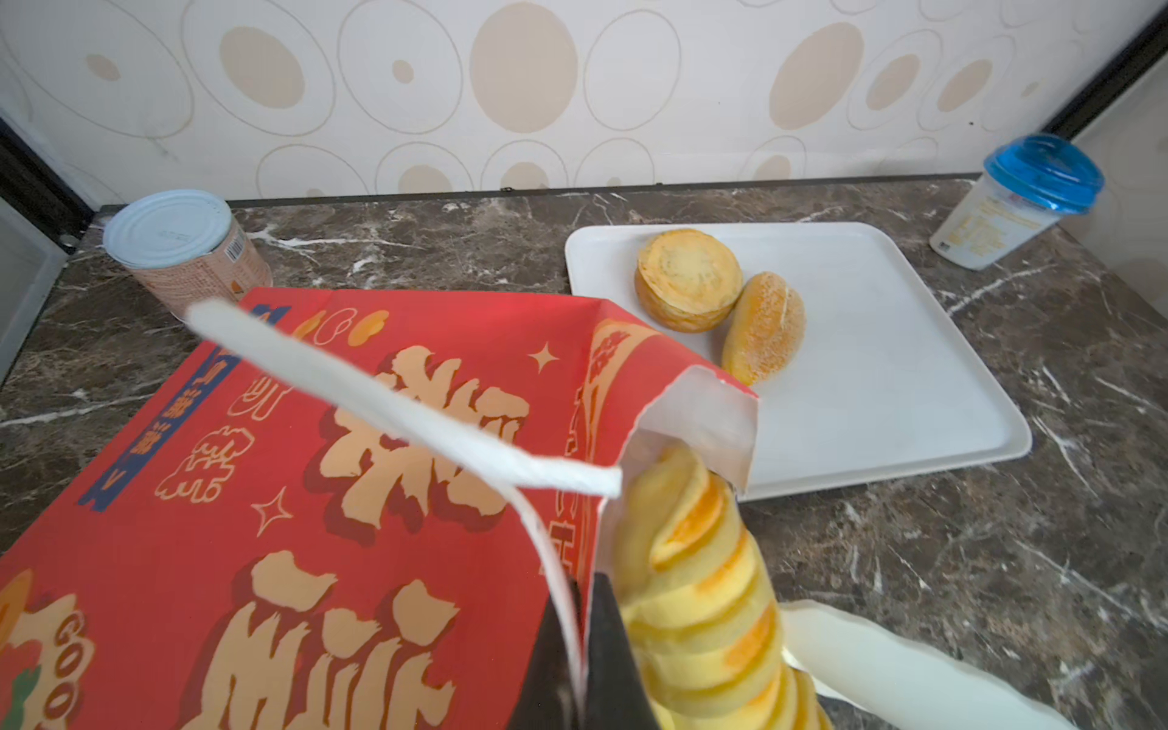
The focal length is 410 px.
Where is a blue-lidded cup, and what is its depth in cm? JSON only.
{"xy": [1040, 184], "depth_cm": 39.8}
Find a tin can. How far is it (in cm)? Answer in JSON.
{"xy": [176, 236], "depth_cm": 28.7}
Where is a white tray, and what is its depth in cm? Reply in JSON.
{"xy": [886, 404], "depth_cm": 36.2}
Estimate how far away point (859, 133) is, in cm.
54.1
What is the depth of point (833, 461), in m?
0.327
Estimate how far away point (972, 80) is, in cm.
51.3
